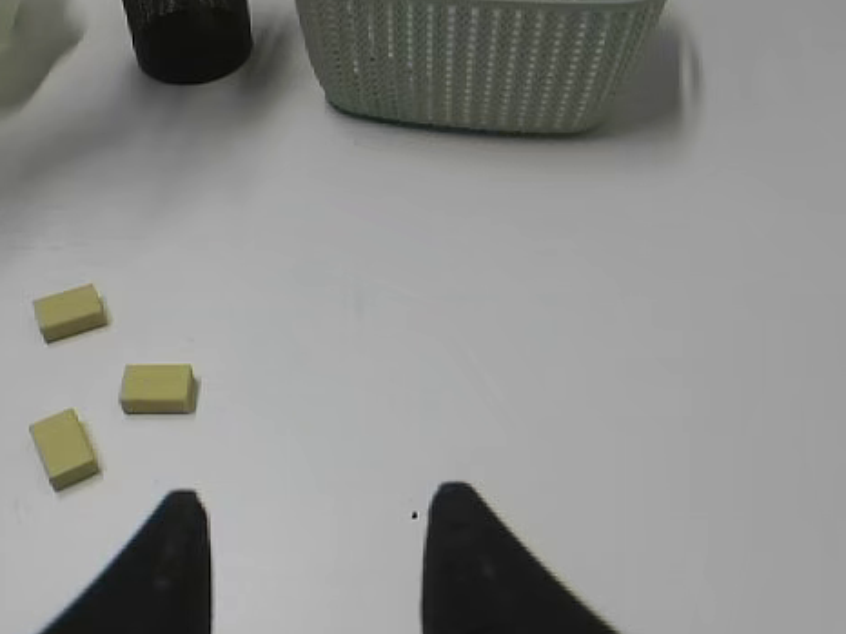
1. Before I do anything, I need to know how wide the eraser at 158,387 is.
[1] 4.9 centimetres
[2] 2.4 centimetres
2
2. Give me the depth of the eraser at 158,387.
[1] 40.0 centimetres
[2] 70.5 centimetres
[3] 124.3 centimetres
1
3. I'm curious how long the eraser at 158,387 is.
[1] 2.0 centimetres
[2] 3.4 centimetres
2
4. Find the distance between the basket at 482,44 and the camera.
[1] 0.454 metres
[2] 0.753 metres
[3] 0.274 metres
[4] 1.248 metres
1
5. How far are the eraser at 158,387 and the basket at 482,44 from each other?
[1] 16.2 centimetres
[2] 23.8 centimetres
2
